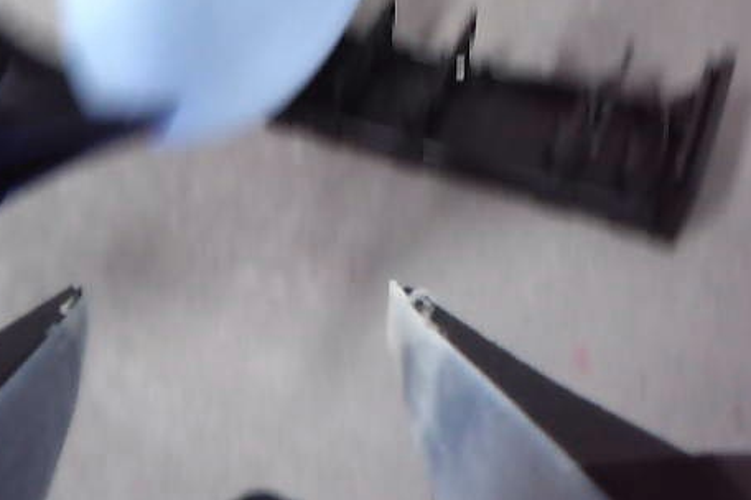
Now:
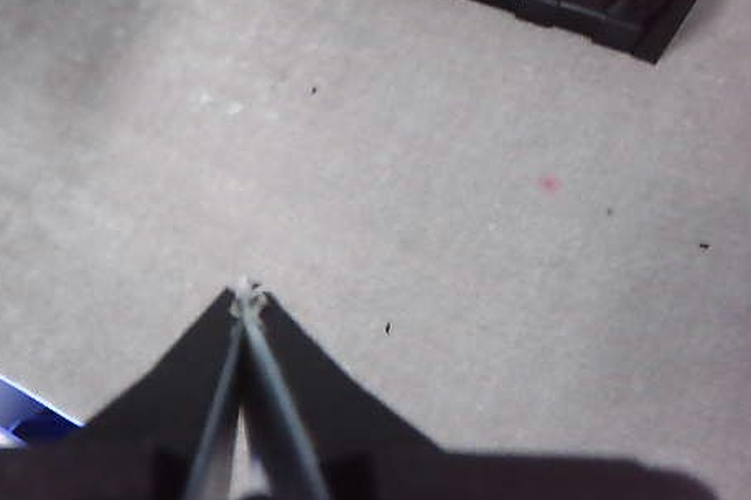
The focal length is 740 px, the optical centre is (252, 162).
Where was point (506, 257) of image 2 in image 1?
hidden
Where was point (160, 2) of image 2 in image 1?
[211, 189]
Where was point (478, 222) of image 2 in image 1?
hidden
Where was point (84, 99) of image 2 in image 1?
[141, 276]
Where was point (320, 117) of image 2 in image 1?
[358, 292]
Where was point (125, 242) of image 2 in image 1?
[175, 413]
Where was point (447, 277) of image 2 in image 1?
hidden
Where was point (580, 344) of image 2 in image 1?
out of view
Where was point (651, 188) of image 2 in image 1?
[681, 361]
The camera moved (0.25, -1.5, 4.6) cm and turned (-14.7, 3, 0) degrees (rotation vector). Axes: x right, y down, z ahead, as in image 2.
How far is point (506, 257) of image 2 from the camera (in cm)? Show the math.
In image 1: hidden, so can't triangulate
Estimated depth ≈ 44.2 cm
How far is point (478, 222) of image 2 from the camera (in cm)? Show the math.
In image 1: hidden, so can't triangulate
Estimated depth ≈ 45.2 cm
